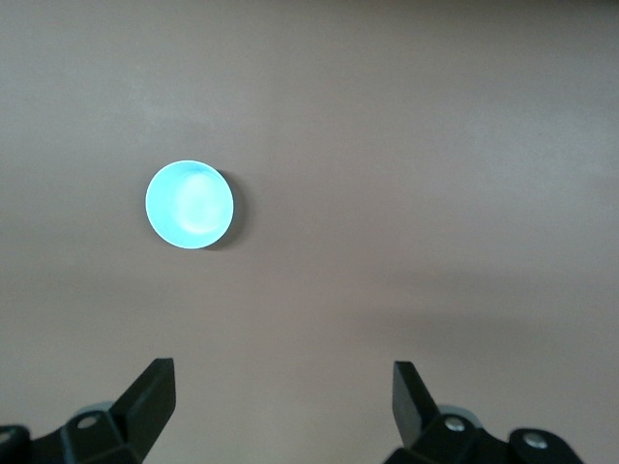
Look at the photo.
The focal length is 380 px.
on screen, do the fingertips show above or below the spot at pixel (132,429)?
Above
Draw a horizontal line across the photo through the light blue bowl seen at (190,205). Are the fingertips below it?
Yes
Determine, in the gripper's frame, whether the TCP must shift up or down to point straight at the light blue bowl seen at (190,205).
Up
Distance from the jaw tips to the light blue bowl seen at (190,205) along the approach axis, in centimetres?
39.0 cm
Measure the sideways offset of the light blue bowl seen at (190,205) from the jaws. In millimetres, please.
Left by 163 mm
